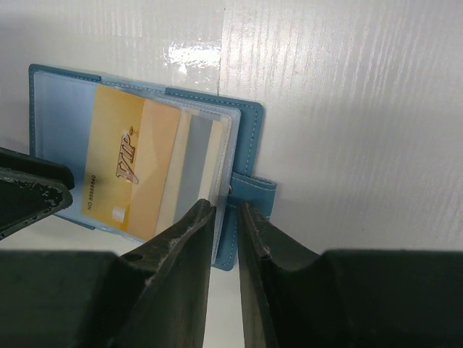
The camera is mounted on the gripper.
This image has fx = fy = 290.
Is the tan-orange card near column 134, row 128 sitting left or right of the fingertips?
Going by the photo, left.
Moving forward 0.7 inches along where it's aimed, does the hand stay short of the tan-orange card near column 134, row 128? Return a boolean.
true
